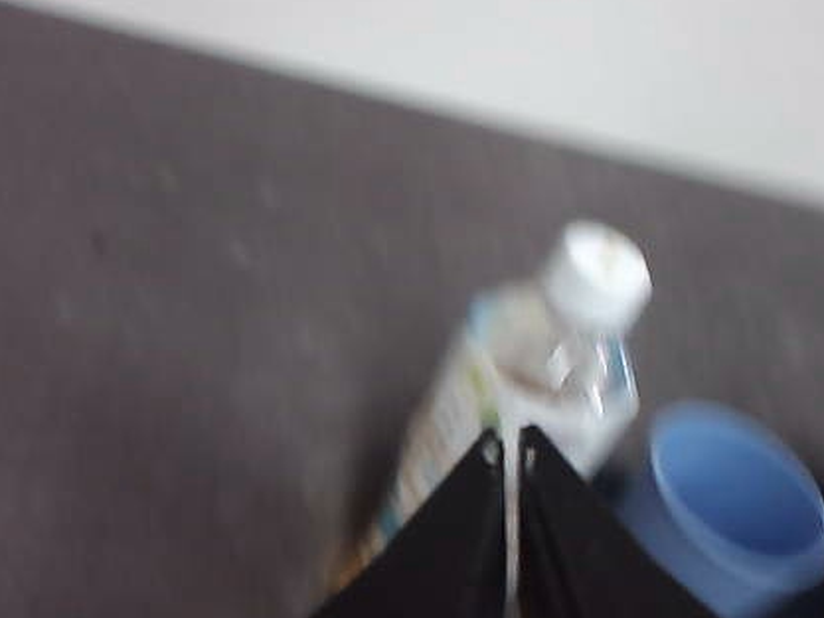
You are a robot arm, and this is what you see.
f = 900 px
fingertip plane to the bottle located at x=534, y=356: 6.2 in
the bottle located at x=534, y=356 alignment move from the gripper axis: right by 0.2 in, down by 2.7 in
